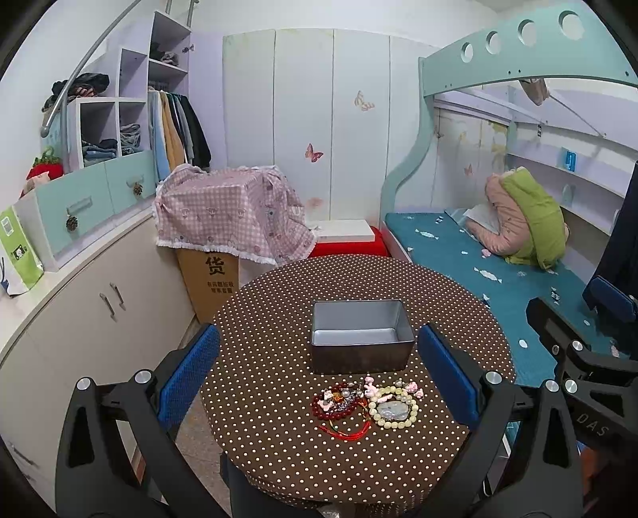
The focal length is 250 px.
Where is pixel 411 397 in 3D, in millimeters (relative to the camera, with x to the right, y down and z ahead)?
(126, 193, 278)

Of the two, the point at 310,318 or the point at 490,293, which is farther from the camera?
the point at 490,293

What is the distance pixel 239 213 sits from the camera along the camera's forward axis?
1.00 metres

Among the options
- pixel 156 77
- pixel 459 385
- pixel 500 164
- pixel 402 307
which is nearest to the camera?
pixel 459 385

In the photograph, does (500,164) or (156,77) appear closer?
(156,77)

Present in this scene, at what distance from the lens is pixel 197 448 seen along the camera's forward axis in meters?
0.70

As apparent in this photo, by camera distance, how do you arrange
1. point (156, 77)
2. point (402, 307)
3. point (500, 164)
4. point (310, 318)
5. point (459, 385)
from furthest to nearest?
point (500, 164), point (156, 77), point (310, 318), point (402, 307), point (459, 385)

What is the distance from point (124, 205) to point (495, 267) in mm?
1876

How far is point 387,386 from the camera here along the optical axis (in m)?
0.31

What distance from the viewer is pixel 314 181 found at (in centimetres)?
167.3

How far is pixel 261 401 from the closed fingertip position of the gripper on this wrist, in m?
0.24

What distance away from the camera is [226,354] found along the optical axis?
36.2 cm

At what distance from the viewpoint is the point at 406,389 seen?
29.4 cm

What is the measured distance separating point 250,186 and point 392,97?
1188mm

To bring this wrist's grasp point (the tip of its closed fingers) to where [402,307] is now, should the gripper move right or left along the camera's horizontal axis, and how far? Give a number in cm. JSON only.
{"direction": "right", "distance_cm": 13.1}

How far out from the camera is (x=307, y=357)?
1.192ft

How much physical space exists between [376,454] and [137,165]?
4.338 ft

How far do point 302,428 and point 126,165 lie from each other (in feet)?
3.90

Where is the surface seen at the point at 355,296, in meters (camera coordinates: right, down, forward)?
(0.076, 0.083, 0.501)

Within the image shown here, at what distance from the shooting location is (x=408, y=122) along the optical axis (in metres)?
1.46

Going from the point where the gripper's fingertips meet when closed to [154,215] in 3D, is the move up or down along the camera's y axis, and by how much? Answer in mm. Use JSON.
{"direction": "up", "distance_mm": 227}

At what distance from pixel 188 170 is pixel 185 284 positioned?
0.65 metres

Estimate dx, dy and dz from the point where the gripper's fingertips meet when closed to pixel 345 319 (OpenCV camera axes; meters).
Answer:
(0.043, 0.069, 0.266)

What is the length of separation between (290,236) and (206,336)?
4.627 feet

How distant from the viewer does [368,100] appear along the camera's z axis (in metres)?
1.40

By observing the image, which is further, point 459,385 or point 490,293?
point 490,293

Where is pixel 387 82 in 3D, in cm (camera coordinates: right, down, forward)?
(46.9, -119.9, 132.6)
